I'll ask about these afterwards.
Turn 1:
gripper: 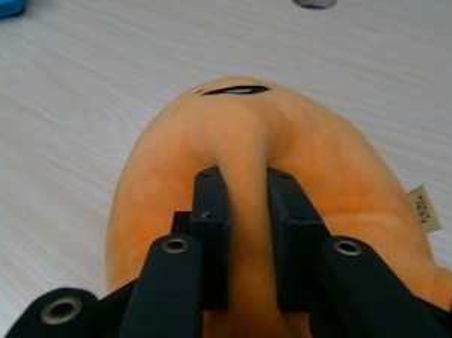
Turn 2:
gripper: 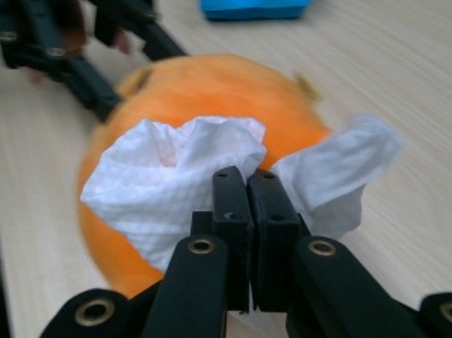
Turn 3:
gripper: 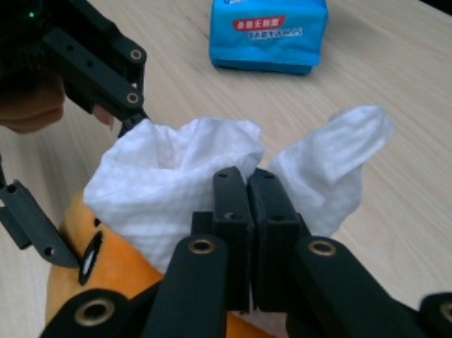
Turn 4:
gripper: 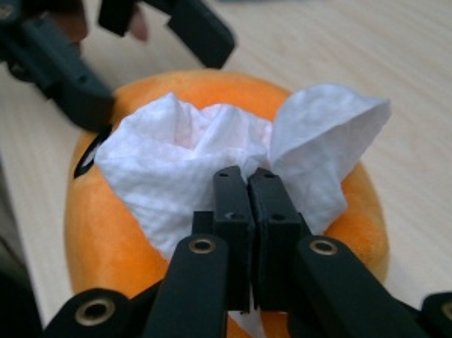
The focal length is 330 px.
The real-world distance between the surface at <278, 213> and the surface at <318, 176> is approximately 27 millimeters.
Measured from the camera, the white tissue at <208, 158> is 102 millimeters away.
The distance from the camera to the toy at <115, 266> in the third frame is 112 millimeters.
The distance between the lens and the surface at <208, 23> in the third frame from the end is 354 millimeters.
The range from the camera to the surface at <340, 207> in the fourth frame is 98 millimeters.
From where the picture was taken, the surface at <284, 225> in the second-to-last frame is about 72 millimeters away.
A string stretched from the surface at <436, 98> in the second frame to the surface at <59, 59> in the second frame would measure 273 millimeters.
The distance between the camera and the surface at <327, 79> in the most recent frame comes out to 262 millimeters.
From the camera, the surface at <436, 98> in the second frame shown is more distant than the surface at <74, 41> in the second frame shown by 48 millimeters.
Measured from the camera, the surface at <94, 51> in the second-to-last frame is 156 millimeters away.
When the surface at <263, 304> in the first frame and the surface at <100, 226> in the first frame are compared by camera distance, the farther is the surface at <100, 226> in the first frame.
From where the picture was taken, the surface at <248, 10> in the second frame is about 337 millimeters away.
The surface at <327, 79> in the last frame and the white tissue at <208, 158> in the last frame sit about 192 millimeters from each other.
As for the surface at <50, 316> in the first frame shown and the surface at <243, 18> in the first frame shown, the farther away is the surface at <243, 18> in the first frame shown.
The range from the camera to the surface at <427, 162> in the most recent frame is 212 millimeters.
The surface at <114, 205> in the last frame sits 113 millimeters from the camera.
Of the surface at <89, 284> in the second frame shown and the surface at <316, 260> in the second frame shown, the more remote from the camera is the surface at <89, 284> in the second frame shown.
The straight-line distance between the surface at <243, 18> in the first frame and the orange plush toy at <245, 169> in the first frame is 298 millimeters.
